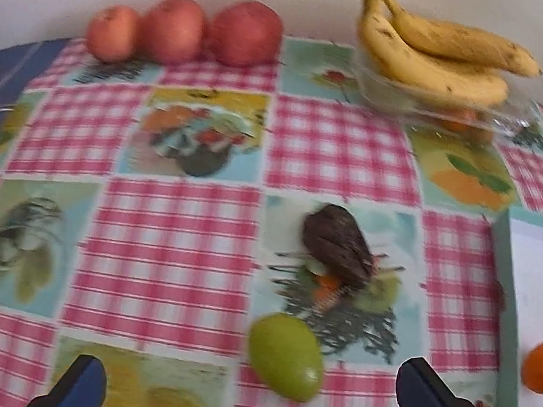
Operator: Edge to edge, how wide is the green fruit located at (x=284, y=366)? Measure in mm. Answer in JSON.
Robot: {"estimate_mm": 36}
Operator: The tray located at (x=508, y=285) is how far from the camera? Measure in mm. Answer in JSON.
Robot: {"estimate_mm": 197}
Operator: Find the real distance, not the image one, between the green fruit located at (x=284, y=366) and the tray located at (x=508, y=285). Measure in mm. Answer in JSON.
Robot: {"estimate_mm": 165}
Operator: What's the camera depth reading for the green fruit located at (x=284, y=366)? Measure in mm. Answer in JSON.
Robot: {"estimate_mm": 174}
